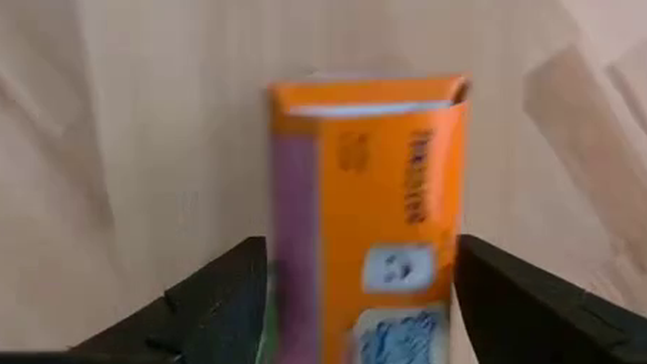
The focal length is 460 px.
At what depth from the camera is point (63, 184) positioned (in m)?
0.277

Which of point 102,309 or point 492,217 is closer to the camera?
point 492,217

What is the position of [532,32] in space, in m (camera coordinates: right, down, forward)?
(0.108, -0.078, 0.238)

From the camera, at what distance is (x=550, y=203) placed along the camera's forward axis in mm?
262

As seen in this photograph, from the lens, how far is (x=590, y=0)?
0.232 metres

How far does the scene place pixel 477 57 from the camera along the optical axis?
0.800 feet

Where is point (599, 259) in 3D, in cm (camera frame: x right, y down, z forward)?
(16.1, 4.5, 26.9)

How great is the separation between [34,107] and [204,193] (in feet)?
0.415

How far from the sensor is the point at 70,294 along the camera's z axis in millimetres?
298

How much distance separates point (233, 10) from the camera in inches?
7.93

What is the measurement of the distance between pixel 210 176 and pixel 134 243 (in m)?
0.097

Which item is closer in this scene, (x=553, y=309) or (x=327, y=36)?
(x=553, y=309)

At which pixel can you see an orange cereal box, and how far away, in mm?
(367,231), 92 mm

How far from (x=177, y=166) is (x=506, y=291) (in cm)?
17.6

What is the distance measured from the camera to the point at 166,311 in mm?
68

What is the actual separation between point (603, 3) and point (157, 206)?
24.6 centimetres

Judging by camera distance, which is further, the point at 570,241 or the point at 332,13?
the point at 570,241

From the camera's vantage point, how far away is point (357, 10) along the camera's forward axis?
198 millimetres
